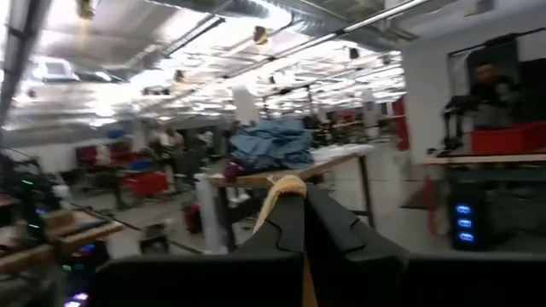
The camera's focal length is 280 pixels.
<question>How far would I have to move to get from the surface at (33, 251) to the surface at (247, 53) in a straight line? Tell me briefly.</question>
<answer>~4.35m</answer>
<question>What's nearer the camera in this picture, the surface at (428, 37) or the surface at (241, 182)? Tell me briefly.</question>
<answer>the surface at (241, 182)</answer>
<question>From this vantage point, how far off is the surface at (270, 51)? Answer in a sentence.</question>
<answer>Its depth is about 4.97m.</answer>
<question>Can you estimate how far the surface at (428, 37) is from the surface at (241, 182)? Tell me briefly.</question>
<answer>Straight line: 4.60m.</answer>
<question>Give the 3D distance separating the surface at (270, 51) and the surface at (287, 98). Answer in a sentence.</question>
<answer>My estimate is 0.92m.</answer>
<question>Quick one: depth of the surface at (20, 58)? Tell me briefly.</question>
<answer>2.53m.</answer>
